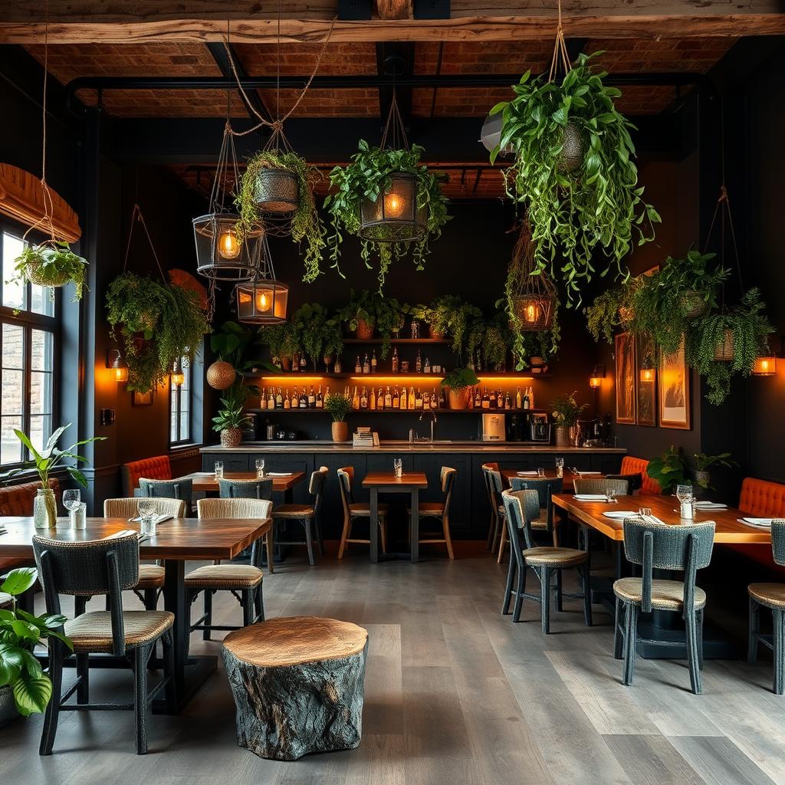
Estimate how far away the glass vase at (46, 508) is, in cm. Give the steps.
Edges: (44, 487), (44, 529)
Actual span ≈ 22.9 cm
Span in the image = 529 − 487 = 42 px
Focal length ≈ 710 px
Depth = focal length × actual span / span in the image = 710 × 22.9 / 42 = 387.1 cm
